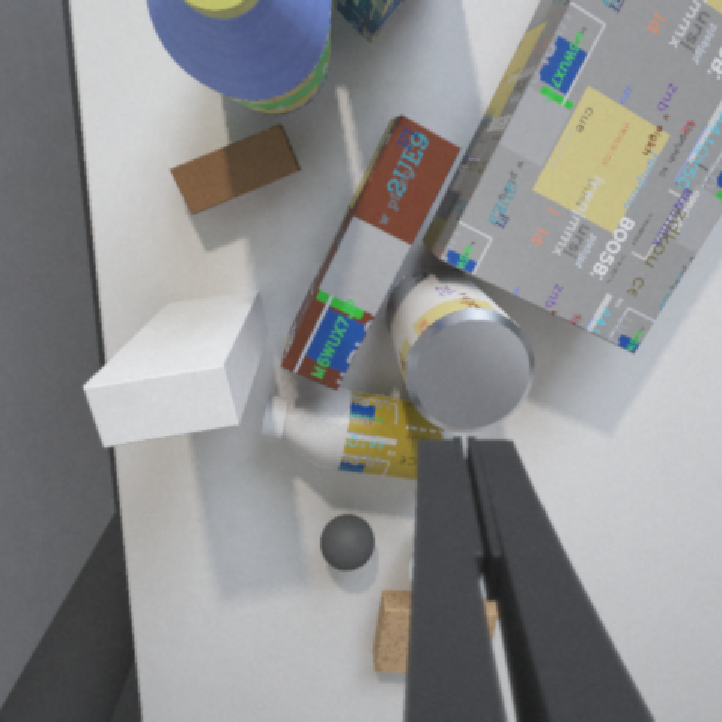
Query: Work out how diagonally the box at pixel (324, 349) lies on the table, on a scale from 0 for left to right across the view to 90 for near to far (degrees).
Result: 64°
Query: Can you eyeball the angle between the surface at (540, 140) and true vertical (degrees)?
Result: 90°
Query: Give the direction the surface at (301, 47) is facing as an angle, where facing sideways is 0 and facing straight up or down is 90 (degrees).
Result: 27°
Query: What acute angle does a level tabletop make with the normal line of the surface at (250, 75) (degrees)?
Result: 27°
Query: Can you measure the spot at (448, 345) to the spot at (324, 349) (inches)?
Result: 3.3 inches
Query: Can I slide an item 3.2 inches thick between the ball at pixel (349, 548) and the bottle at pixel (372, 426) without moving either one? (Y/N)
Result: N
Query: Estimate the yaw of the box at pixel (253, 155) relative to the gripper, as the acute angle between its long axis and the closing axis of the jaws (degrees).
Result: 21°
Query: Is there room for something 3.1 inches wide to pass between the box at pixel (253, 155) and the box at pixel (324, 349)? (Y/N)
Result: N
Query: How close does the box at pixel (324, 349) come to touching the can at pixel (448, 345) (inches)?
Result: 0.5 inches
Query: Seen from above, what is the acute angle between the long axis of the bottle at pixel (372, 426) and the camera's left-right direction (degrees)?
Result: 12°
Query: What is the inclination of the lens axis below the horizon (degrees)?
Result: 70°
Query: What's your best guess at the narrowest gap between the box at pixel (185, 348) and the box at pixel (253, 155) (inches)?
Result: 2.1 inches
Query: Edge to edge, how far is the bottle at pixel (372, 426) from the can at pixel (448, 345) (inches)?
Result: 0.9 inches
